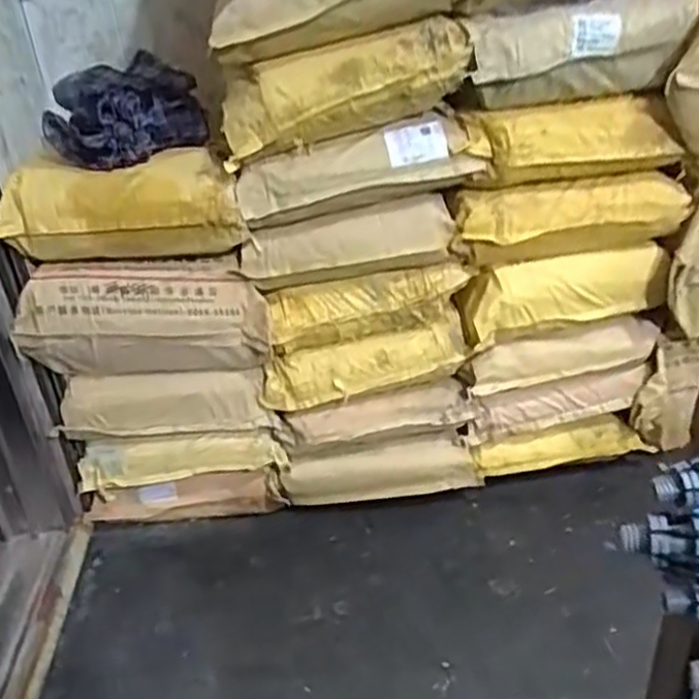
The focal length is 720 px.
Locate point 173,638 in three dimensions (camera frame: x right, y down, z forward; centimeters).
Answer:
(-31.0, 51.0, 123.9)

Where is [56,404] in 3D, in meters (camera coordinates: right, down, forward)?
(-0.568, 0.106, 1.373)

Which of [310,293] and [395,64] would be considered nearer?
[395,64]

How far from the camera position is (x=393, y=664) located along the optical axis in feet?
3.872

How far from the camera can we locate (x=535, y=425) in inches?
58.77

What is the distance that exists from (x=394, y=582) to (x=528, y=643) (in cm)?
25.9

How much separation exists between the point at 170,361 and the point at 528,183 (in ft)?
2.392

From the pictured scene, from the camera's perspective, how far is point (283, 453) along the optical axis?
4.775 ft

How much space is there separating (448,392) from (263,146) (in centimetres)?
58.9

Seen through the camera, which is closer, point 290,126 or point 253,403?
point 290,126

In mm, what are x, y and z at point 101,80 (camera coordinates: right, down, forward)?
(-420, -456, 1228)

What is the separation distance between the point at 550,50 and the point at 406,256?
1.333 feet

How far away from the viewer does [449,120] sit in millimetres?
1271

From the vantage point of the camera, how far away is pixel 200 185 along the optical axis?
49.79 inches

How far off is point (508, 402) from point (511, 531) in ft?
0.855

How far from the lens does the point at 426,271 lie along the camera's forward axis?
1.350m

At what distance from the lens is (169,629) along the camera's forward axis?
1282mm

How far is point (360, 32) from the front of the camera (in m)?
1.200

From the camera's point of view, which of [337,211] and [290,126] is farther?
[337,211]

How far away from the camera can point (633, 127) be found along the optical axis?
4.071 ft

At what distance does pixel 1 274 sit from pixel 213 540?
2.118 ft
